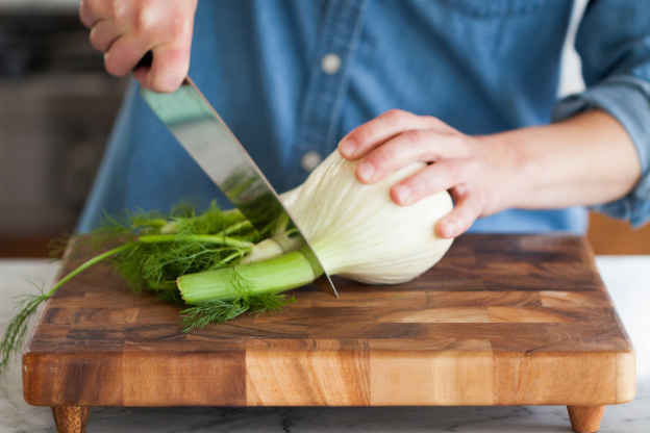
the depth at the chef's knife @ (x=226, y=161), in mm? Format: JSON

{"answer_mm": 825}

